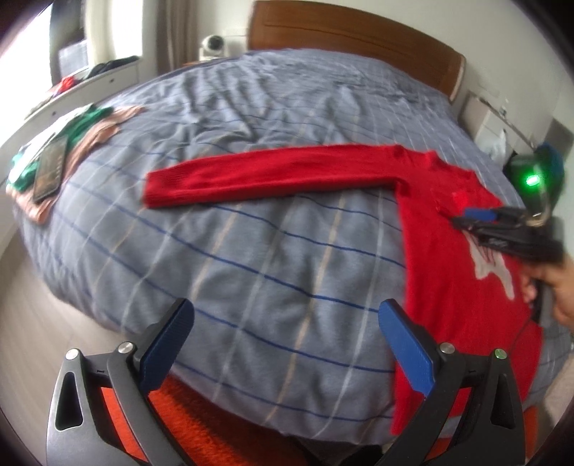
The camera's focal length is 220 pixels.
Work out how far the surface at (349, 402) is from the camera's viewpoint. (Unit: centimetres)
14.4 centimetres
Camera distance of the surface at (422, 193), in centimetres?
28.0 centimetres
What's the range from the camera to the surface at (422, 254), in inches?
8.1 inches
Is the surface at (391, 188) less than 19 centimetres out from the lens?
no
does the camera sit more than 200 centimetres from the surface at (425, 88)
no
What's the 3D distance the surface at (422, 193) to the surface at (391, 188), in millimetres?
56 millimetres
